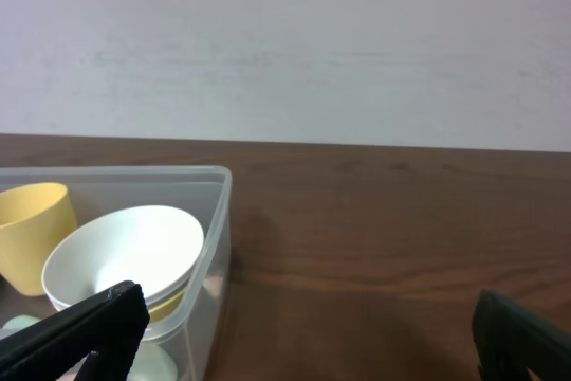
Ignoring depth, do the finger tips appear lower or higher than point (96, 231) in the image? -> In the image, the finger tips appear lower than point (96, 231).
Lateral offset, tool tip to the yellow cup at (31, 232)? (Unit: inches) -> Looks like 8.6 in left.
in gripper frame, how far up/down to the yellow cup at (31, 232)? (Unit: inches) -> Go 2.9 in down.
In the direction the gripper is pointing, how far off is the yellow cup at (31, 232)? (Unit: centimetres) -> I'd say 15.8 cm.
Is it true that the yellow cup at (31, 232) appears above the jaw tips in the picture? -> Yes.
